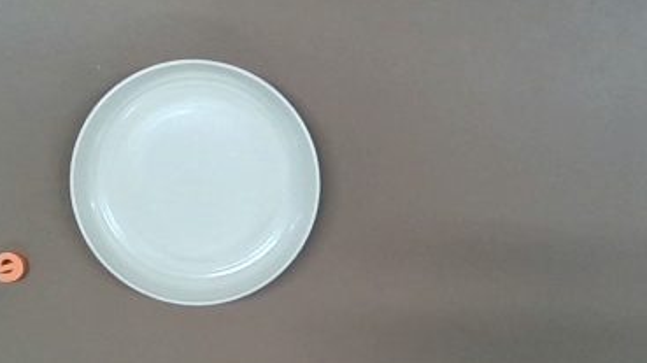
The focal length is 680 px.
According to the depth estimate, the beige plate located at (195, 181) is 56 centimetres from the camera.
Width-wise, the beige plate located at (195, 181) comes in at 20 centimetres.
